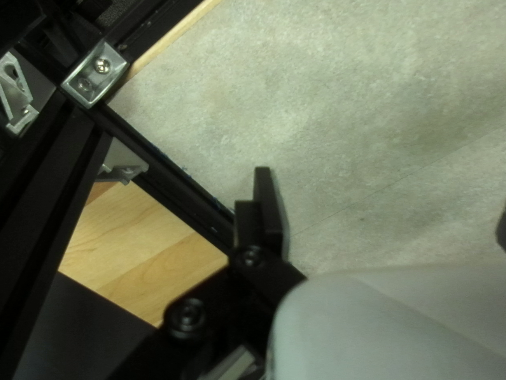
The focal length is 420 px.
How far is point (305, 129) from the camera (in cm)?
26.0
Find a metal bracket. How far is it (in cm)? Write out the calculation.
Location: (100, 68)
Endpoints: (74, 97), (117, 51)
Size in pixels = sqrt((117 - 74)^2 + (97 - 51)^2) = 63 px
Actual size ≈ 3.4 cm
Distance from the camera = focal length * actual size / size in pixels = 420 * 3.4 / 63 = 22.7 cm
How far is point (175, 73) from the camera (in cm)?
23.6
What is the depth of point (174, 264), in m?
0.345
